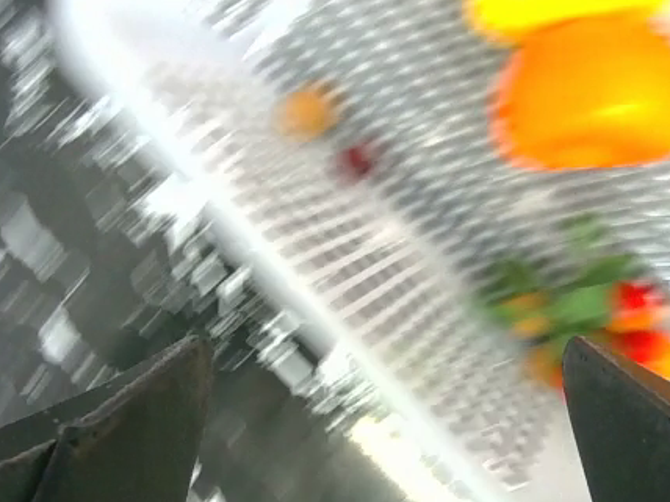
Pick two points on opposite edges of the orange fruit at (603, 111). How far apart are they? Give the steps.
Real size: about 6.3 cm
Opposite edges: (597, 18), (608, 166)
Size in pixels = sqrt((608 - 597)^2 + (166 - 18)^2) = 148 px
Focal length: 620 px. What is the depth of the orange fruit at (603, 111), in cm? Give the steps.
Depth = focal length * real size / size in pixels = 620 * 6.3 / 148 = 26.4 cm
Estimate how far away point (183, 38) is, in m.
0.311
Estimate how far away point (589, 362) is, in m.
0.132
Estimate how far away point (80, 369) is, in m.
0.404
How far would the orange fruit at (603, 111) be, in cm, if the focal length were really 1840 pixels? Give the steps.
Depth = focal length * real size / size in pixels = 1840 * 6.3 / 148 = 78.3 cm
